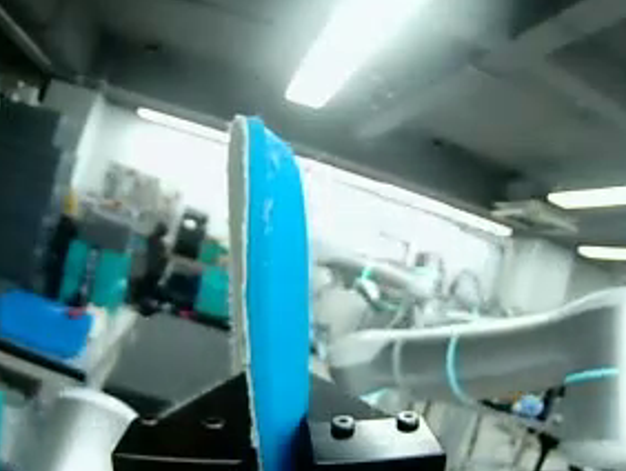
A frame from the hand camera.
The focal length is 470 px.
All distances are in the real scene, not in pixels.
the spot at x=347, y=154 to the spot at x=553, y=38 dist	2.8 meters
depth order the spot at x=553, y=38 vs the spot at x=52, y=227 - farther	the spot at x=553, y=38
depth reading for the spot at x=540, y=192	4.6 meters
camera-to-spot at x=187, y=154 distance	4.7 meters
